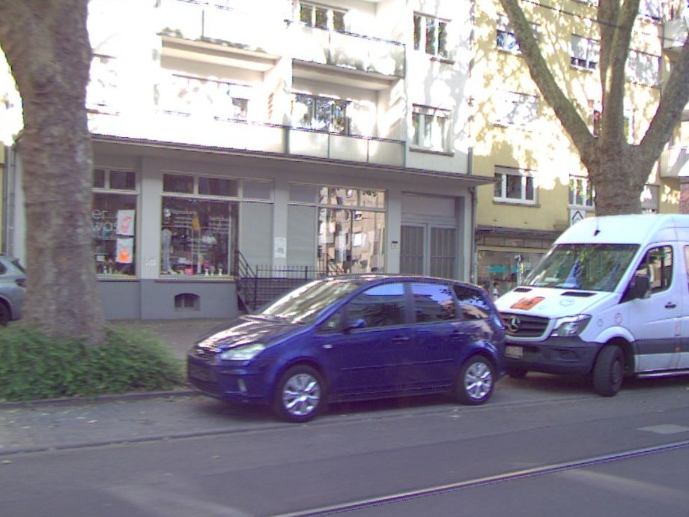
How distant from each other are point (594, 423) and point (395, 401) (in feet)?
7.55

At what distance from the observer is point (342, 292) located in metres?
8.57

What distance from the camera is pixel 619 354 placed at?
11.1 m

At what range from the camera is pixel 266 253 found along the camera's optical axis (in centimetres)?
2274

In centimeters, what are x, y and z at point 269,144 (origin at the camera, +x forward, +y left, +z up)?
(2265, 233, 336)

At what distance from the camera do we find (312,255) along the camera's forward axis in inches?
930

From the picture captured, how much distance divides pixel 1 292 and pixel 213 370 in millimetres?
9739

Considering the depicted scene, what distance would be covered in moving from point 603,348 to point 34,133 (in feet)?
26.6

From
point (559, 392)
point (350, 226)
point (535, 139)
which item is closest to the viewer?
point (559, 392)

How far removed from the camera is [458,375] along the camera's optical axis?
9.44 m

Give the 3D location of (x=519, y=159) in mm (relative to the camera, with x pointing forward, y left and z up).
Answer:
(29064, -6605, 3622)

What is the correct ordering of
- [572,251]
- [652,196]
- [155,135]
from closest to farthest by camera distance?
1. [572,251]
2. [155,135]
3. [652,196]

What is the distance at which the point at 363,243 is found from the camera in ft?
86.1

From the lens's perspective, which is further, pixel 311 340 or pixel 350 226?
pixel 350 226

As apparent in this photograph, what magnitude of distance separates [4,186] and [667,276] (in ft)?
50.7

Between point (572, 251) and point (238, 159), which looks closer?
point (572, 251)

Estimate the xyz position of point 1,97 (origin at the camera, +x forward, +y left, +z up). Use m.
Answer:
(18.51, 8.91, 4.02)

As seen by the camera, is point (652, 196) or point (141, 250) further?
point (652, 196)

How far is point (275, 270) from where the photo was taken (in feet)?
74.7

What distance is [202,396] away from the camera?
29.8ft

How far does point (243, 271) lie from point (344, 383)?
46.1 ft

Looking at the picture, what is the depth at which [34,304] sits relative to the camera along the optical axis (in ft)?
29.0

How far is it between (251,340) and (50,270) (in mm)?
2913
